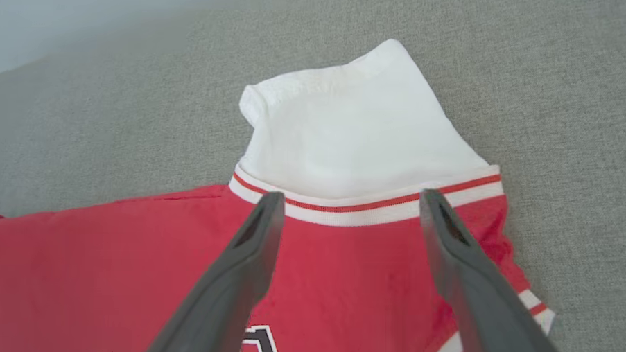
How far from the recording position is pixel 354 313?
0.182 meters

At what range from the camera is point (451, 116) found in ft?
0.650

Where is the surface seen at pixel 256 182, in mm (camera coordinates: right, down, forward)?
(-32, 4, 209)

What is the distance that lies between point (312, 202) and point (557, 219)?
0.430 feet

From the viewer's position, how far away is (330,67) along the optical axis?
229 mm

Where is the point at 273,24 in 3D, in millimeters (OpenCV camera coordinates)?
(-31, -124, 293)

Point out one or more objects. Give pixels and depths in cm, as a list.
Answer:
- sleeve (350, 124): 21.1 cm

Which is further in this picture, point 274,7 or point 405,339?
point 274,7

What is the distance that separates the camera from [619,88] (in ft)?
0.544

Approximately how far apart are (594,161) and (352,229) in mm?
135

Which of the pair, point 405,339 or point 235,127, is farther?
point 235,127

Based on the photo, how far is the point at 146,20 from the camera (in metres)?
0.576

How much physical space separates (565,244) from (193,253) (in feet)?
0.740

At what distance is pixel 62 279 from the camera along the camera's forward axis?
0.284m

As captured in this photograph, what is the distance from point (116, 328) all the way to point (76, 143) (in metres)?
0.176

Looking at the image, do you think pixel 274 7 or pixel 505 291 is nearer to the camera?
pixel 505 291

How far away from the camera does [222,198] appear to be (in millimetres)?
245

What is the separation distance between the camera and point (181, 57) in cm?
32.4
